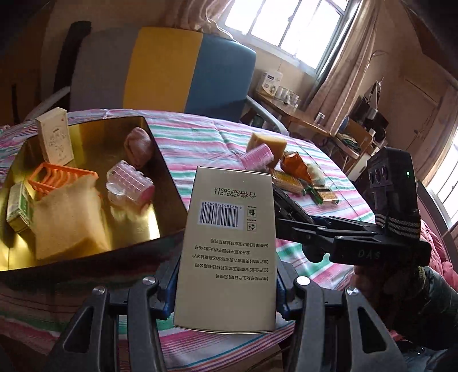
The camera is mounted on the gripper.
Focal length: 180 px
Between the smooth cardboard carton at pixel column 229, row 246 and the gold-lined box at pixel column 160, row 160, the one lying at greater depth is the gold-lined box.
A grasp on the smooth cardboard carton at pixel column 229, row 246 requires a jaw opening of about 49mm.
